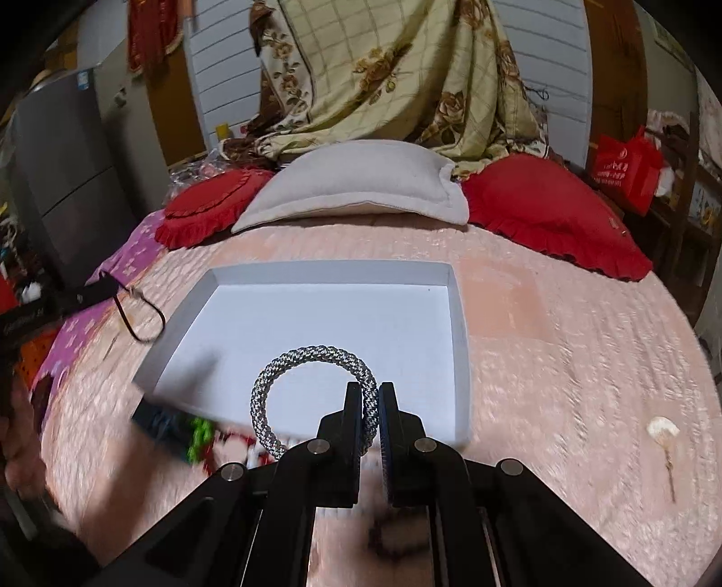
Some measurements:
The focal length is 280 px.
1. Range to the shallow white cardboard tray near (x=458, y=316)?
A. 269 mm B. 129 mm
A. 269 mm
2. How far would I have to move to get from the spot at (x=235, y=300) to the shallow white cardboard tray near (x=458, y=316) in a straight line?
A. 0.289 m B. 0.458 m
A. 0.289 m
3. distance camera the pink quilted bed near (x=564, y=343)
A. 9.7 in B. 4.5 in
A. 9.7 in
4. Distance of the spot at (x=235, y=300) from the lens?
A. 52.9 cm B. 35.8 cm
B. 35.8 cm
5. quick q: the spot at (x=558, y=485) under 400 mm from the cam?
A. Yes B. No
A. Yes
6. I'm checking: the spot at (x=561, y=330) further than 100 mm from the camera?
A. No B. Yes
B. Yes
